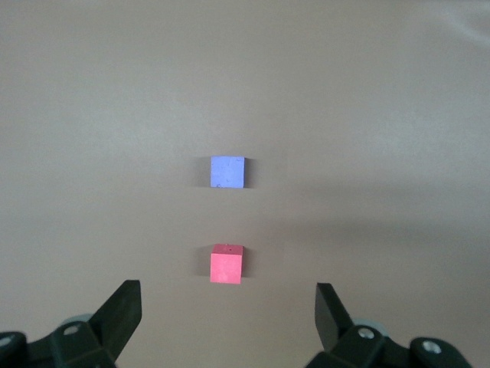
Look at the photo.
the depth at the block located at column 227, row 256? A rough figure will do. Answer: I'd estimate 58 cm.
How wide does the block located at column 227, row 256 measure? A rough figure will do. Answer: About 6 cm, judging by the image.
